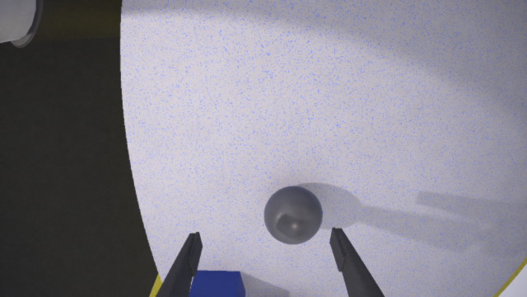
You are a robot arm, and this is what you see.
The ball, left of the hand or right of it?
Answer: Right
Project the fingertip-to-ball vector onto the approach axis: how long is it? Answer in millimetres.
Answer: 43 mm
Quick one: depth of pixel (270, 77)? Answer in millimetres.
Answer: 200 mm
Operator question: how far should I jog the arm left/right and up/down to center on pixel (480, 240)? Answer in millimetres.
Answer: Right: 397 mm, down: 155 mm
